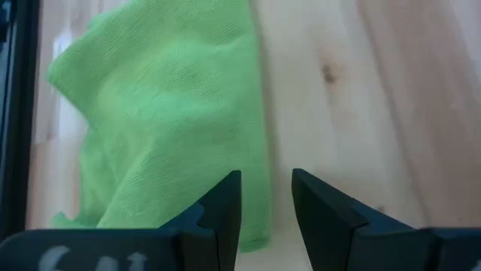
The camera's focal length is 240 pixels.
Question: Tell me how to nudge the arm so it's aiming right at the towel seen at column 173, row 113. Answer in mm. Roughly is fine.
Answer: To point right at the towel seen at column 173, row 113, I need to shift 49 millimeters to the left and 22 millimeters up.

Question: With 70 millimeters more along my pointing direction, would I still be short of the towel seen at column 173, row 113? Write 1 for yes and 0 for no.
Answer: 0

